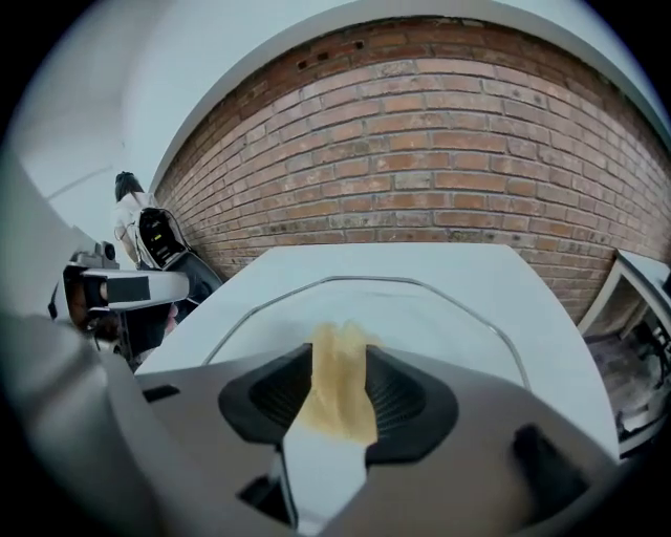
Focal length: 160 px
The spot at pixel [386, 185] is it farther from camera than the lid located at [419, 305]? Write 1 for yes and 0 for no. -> 1
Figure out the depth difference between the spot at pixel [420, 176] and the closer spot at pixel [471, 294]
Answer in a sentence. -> Along the optical axis, the spot at pixel [420, 176] is offset behind the spot at pixel [471, 294] by 17.7 centimetres.
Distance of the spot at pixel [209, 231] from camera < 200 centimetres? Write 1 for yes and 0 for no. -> 1
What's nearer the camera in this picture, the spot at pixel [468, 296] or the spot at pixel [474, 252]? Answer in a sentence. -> In this photo, of the spot at pixel [468, 296] and the spot at pixel [474, 252], the one closer to the camera is the spot at pixel [468, 296].
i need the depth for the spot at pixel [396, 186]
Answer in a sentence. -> The spot at pixel [396, 186] lies at roughly 45.4 centimetres from the camera.
